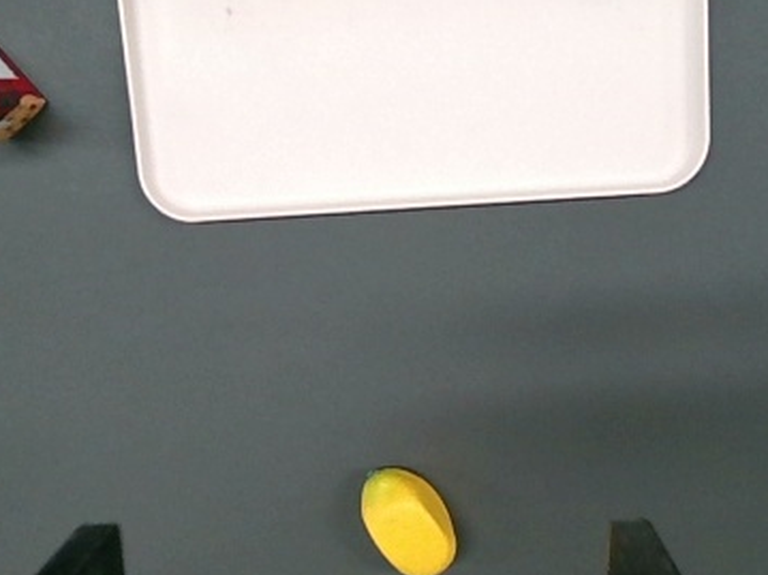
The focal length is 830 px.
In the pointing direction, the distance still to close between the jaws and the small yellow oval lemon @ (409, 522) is 368 mm.
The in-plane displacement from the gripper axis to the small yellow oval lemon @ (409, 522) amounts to 7 mm to the right and 188 mm down.
